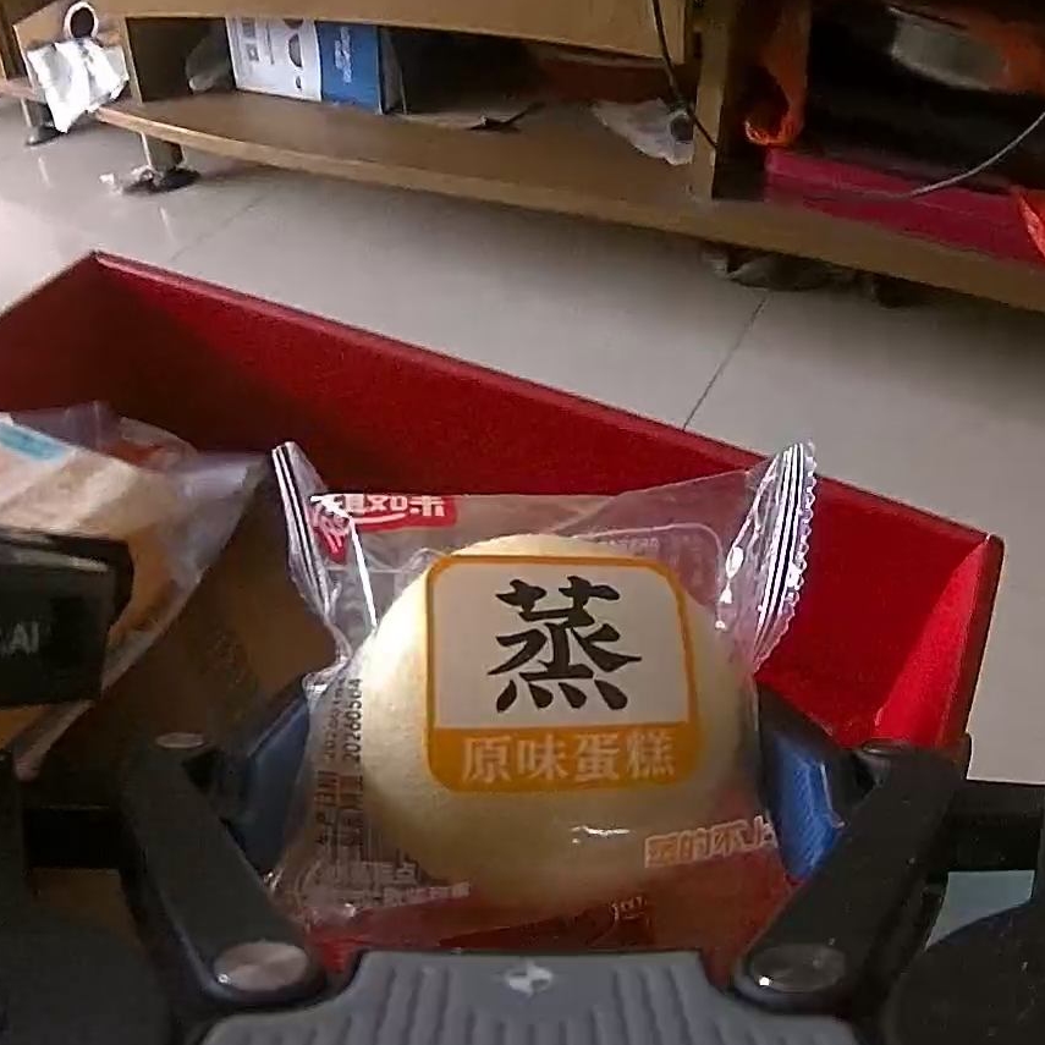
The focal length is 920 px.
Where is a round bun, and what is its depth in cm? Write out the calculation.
Position in the image: (570, 841)
Edge pixels: (361, 731), (747, 711)
Apparent size = sqrt((747 - 361)^2 + (731 - 711)^2) = 387 px
Real size ≈ 4.7 cm
Depth = focal length * real size / apparent size = 920 * 4.7 / 387 = 11.2 cm
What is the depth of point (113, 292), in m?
0.275
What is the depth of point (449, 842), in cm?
10.1
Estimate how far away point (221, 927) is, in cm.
6.1
